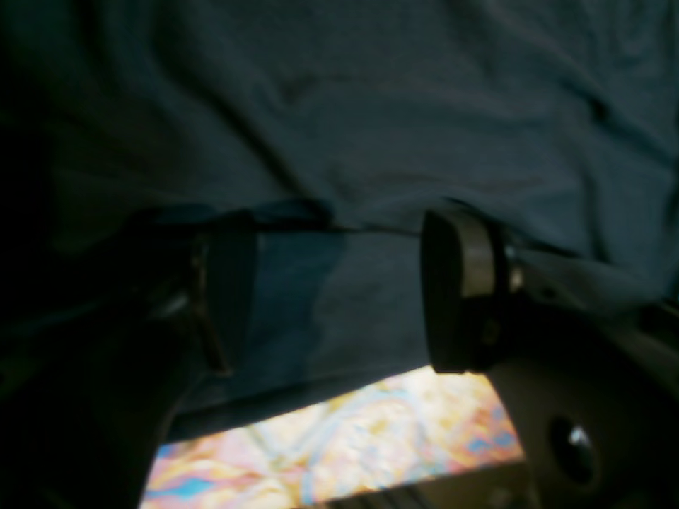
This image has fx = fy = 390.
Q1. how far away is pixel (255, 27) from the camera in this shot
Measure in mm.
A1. 136

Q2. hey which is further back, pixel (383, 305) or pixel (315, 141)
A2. pixel (383, 305)

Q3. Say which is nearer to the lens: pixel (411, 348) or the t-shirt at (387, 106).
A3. t-shirt at (387, 106)

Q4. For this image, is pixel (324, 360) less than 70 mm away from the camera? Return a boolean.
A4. false

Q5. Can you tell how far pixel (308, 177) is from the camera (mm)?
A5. 158

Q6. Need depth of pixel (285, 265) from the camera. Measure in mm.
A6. 169

